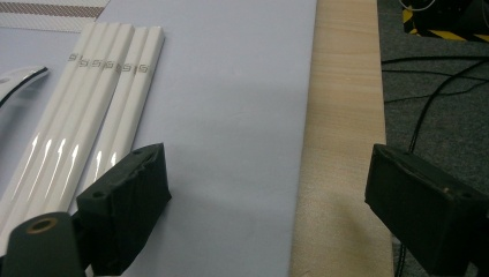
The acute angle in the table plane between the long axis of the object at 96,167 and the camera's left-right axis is 88°.
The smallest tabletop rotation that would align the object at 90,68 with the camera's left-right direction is 90°.
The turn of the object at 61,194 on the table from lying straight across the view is 86°.
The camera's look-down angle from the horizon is 60°.
